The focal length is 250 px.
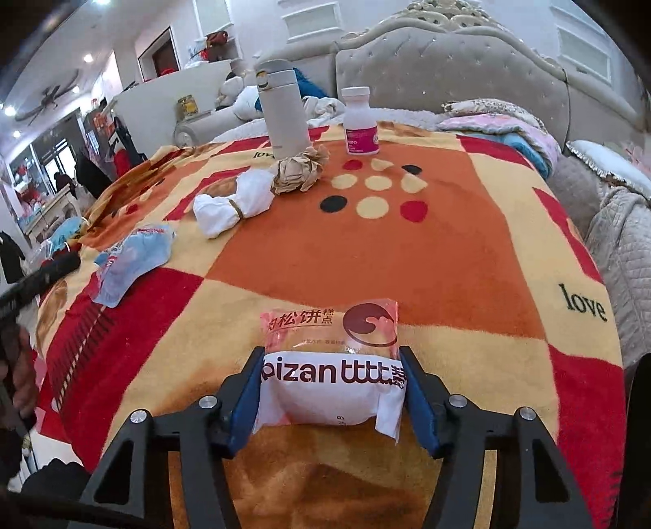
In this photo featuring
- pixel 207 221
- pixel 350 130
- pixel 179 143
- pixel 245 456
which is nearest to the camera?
pixel 245 456

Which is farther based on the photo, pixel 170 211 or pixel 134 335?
pixel 170 211

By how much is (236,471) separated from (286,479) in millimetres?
27

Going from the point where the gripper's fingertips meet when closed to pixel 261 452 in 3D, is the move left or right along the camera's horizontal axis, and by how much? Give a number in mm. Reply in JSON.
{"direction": "left", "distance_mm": 34}

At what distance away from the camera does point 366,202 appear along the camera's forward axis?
231 mm

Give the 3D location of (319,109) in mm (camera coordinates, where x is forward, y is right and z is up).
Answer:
(1073, -41, 940)

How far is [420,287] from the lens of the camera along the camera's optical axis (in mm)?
151

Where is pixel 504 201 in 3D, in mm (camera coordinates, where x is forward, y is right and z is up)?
(203, 186, 92)

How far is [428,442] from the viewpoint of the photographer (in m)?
0.07

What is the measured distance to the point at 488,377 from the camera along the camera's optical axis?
3.95 inches

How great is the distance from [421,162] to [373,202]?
0.13 m

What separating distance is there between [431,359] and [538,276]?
0.11 m

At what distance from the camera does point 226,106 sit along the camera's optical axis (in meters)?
1.52

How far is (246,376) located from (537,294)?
0.18 meters

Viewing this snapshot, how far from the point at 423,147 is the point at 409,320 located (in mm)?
323

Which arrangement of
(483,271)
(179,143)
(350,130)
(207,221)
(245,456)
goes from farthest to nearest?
(179,143) > (350,130) > (207,221) > (483,271) > (245,456)

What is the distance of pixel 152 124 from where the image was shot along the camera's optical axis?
1.11m

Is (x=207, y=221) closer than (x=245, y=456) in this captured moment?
No

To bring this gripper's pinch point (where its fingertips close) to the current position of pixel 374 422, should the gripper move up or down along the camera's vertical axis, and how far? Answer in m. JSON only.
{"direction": "down", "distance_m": 0.025}

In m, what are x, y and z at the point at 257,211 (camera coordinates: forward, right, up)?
(0.241, -0.071, 0.079)

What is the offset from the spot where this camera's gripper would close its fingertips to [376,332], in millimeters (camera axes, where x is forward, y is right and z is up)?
(-19, 21, 17)

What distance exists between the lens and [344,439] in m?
0.10

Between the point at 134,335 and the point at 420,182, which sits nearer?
the point at 134,335

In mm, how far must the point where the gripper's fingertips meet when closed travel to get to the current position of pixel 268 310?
55

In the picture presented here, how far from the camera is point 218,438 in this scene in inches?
2.43

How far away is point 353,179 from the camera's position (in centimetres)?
26.9

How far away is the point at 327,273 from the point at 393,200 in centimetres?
11.0
